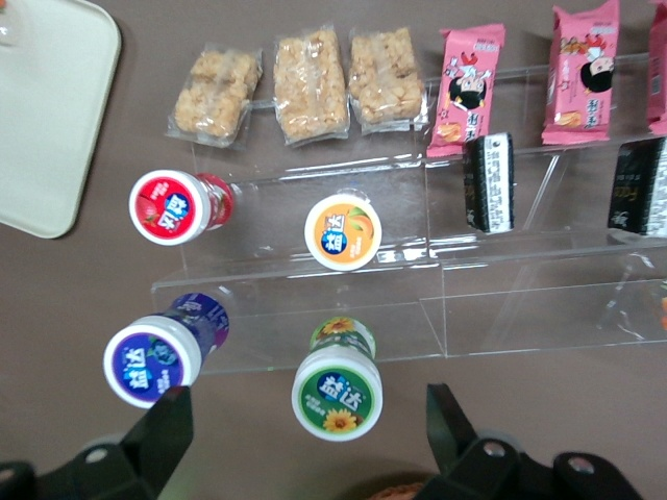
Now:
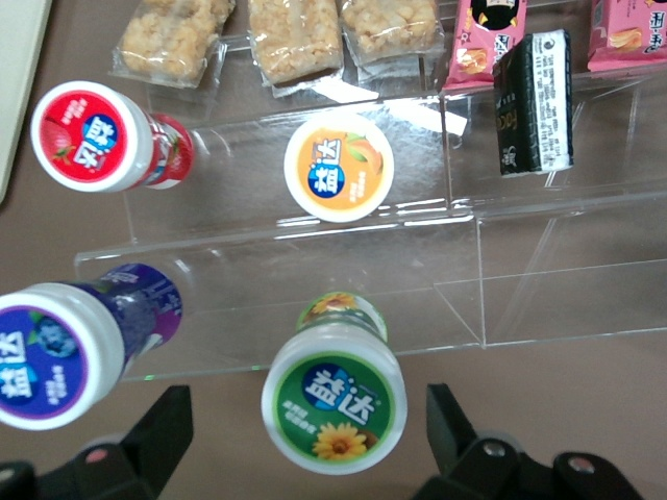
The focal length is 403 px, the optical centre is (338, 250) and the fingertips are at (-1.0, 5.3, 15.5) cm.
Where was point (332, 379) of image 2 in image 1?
[335, 382]
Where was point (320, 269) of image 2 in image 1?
[329, 296]
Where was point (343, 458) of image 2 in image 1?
[341, 431]
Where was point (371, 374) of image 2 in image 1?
[360, 380]
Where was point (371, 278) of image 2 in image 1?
[365, 305]
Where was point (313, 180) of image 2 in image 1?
[324, 242]
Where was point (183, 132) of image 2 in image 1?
[226, 188]
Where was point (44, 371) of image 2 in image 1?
[156, 372]
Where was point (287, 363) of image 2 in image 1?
[307, 372]
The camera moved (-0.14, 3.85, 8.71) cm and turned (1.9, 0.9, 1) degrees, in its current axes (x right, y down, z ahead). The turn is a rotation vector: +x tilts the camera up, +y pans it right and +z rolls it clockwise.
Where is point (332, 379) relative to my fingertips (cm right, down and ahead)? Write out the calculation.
Same point in image 1: (335, 382)
Lens distortion: small
Without the rotation = (335, 382) rotated by (-1.9, -0.9, -1) degrees = (331, 397)
Shift in y = 397 - 379 = 18 px
Pixels from centre = 397 - 250 = 147 px
Depth = (focal length * move down - pixels from centre * move ahead) / shift = (403 * 3.85 - 147 * 8.71) / 18 = (1551.55 - 1280.37) / 18 = 271.18 / 18 = 15.1 cm
Right of the camera = (x - centre x) * depth / focal length = (332 - 338) * 15.1 / 403 = -0.2 cm
Down from the camera = (y - centre y) * depth / focal length = (379 - 250) * 15.1 / 403 = 4.8 cm
From the fingertips = (right, down, depth) - fingertips = (-0.2, 4.8, 15.1) - (-1.0, 5.3, 15.5) = (0.8, -0.5, -0.4) cm
If I closed now, would that point be between the fingertips? yes
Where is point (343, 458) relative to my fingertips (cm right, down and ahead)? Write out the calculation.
Same point in image 1: (341, 431)
Lens distortion: small
Without the rotation = (341, 431) rotated by (-1.9, -0.9, -1) degrees = (338, 447)
Shift in y = 447 - 458 = -11 px
Pixels from centre = 447 - 250 = 197 px
Depth = (focal length * move down - pixels from centre * move ahead) / shift = (403 * 3.85 - 197 * 8.71) / (-11) = (1551.55 - 1715.87) / (-11) = -164.32 / (-11) = 14.9 cm
Right of the camera = (x - centre x) * depth / focal length = (343 - 338) * 14.9 / 403 = 0.2 cm
Down from the camera = (y - centre y) * depth / focal length = (458 - 250) * 14.9 / 403 = 7.7 cm
From the fingertips = (right, down, depth) - fingertips = (0.2, 7.7, 14.9) - (-1.0, 5.3, 15.5) = (1.2, 2.4, -0.6) cm
If I closed now, would that point be between the fingertips? no
